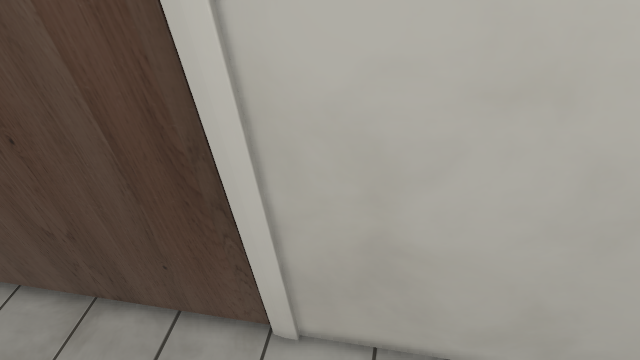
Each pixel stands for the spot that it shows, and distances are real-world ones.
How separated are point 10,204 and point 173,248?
290 mm

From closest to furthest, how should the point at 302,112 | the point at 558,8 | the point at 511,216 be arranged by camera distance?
the point at 558,8 < the point at 302,112 < the point at 511,216

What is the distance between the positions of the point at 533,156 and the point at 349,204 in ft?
0.69

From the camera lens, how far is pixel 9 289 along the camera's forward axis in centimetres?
93.5

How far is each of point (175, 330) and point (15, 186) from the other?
38.3 centimetres

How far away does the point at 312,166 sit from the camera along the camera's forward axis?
488 millimetres

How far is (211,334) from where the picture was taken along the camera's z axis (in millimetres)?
808

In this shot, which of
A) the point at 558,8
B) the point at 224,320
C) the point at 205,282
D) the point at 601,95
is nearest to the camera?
the point at 558,8

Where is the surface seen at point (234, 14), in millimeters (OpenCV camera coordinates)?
(-78, -151, 381)

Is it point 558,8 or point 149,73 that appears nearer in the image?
point 558,8

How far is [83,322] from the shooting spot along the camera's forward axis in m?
0.85

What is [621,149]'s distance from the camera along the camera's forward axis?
0.39 m

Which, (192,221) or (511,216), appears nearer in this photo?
(511,216)

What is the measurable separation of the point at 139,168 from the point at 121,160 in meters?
0.03

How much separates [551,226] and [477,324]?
0.24 m

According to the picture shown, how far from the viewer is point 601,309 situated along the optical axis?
0.55 m

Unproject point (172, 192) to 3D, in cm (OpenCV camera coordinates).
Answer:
(-20.8, 1.8, 58.8)

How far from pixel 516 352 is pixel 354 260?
0.32 metres

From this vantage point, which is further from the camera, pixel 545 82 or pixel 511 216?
pixel 511 216

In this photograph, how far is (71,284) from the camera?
0.87m

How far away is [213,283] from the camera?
2.424ft

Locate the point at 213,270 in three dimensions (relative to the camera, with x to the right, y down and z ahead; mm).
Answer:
(-181, 154, 708)

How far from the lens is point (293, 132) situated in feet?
1.51
